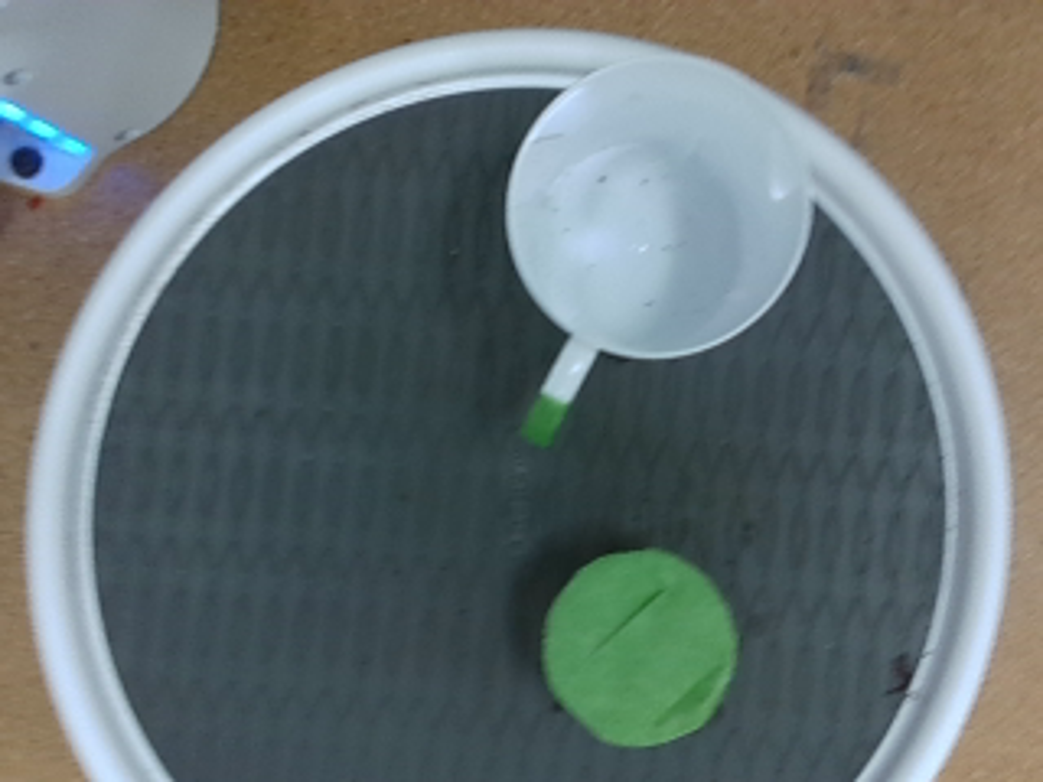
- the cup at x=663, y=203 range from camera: 30.8 centimetres
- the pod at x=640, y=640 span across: 5.2 centimetres
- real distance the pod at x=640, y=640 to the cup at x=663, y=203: 13.1 centimetres
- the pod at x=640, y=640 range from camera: 27.6 centimetres
